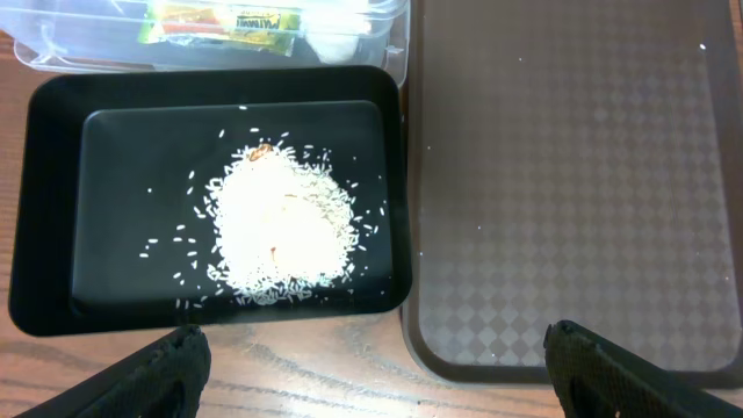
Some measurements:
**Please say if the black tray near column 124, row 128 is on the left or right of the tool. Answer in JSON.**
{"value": "left"}

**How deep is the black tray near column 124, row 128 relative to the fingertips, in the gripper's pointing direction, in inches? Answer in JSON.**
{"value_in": 9.4}

